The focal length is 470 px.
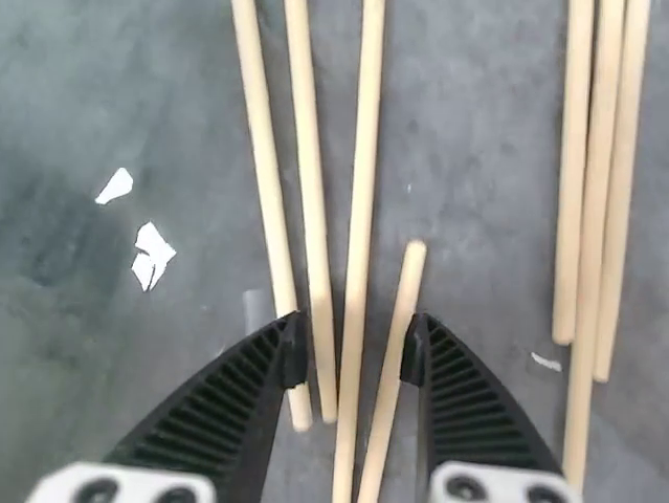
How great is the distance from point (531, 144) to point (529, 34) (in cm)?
3.0

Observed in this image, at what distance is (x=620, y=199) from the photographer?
0.131m

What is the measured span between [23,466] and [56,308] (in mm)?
50

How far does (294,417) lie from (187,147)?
82mm

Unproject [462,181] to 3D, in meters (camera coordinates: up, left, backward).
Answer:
(0.020, -0.036, -0.134)

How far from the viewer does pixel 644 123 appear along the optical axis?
0.433 feet

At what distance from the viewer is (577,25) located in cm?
12.4

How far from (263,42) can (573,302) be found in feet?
0.370

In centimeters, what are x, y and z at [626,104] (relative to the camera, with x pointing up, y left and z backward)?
(4.0, -8.0, -12.8)

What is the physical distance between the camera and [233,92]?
0.132 metres

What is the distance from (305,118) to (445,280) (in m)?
0.060

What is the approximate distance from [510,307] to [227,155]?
3.61 inches

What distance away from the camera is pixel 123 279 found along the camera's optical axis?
0.137m

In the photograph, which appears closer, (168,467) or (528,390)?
(168,467)

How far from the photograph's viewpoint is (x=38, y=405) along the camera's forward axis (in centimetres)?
14.0

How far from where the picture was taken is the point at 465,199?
0.439ft

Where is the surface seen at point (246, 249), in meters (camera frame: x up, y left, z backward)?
(0.000, 0.025, -0.136)

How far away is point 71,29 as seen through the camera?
0.430 ft

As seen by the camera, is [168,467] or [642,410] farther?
[642,410]

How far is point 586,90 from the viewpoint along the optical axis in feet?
0.417
